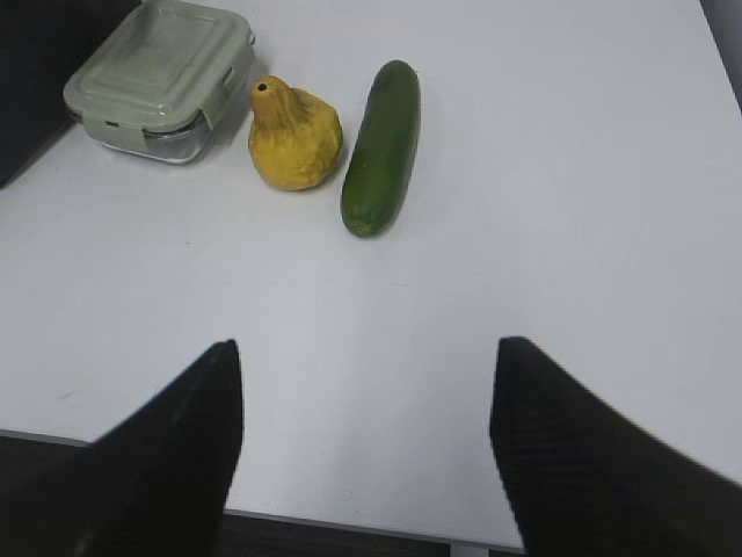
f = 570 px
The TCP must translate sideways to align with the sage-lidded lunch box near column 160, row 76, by 5.6 inches to the left.
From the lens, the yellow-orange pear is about 15.2 inches away.
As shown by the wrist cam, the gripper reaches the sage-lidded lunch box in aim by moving up.
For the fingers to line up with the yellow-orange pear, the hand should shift 1.7 inches to the left.
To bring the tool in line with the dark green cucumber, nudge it right.
